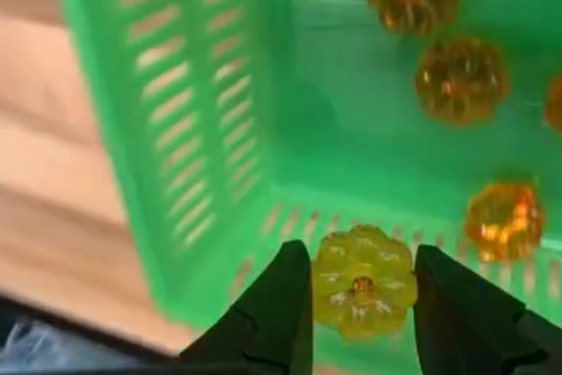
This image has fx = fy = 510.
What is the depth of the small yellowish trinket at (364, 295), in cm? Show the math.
Real span ≈ 2.1 cm
Opposite edges: (364, 225), (364, 338)
Span in pixels = 338 - 225 = 113 px
Depth = focal length * real span / span in pixels = 510 * 2.1 / 113 = 9.5 cm
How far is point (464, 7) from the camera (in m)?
0.13
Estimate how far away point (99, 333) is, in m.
0.27
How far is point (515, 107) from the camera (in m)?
0.14
